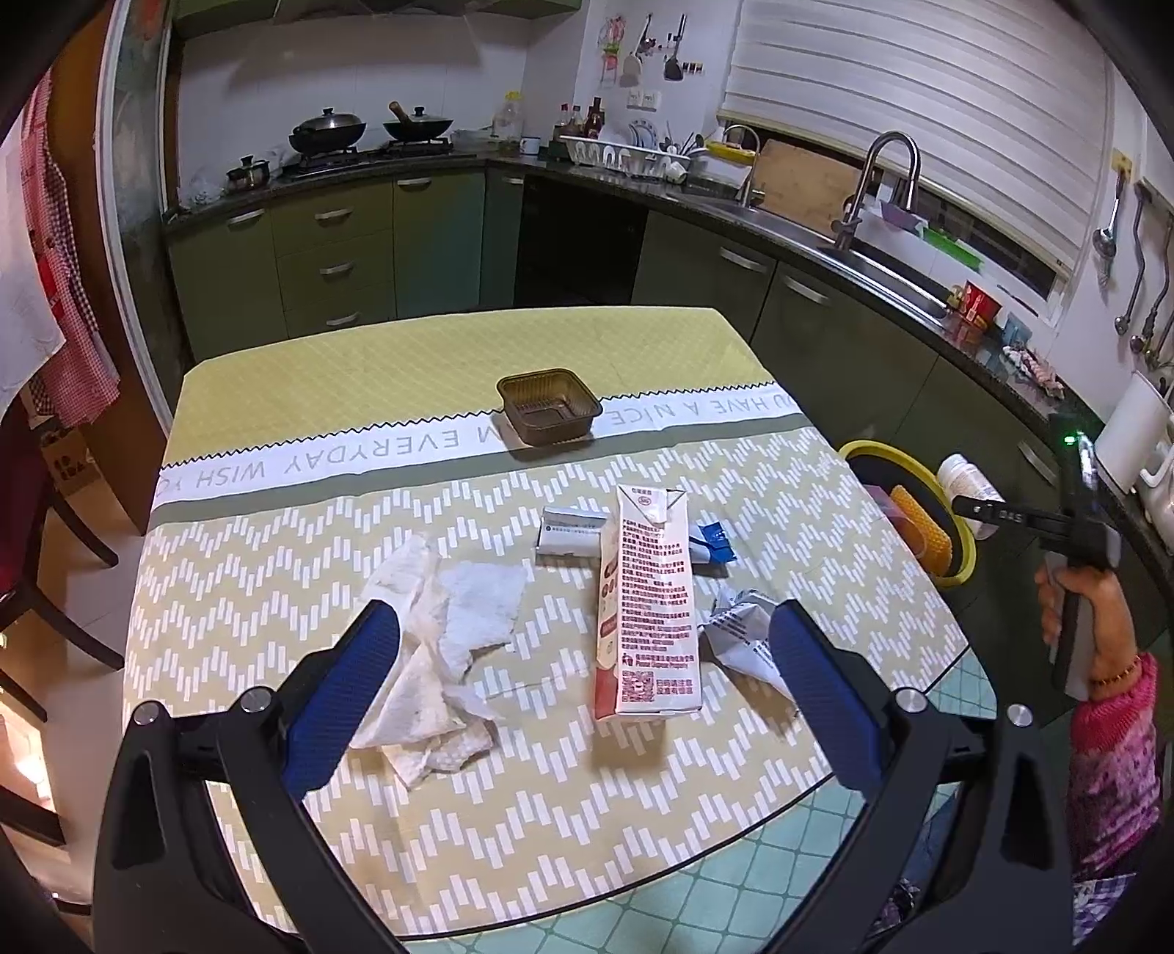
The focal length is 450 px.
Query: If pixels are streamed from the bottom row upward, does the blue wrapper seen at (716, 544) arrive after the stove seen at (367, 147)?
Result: no
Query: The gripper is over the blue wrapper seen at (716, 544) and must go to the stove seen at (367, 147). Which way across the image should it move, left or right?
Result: left
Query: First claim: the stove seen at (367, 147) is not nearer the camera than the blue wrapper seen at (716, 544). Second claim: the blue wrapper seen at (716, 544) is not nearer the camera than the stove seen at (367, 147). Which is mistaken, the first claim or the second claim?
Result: the second claim
